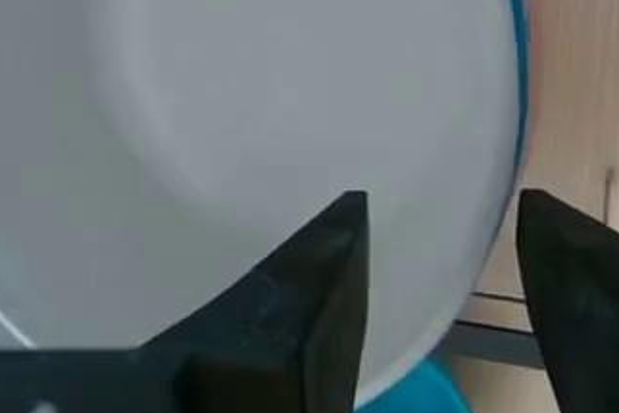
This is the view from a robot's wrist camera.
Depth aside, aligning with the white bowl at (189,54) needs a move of 8.2 centimeters to the left and 0.3 centimeters up.
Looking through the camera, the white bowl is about 21.4 centimeters away.
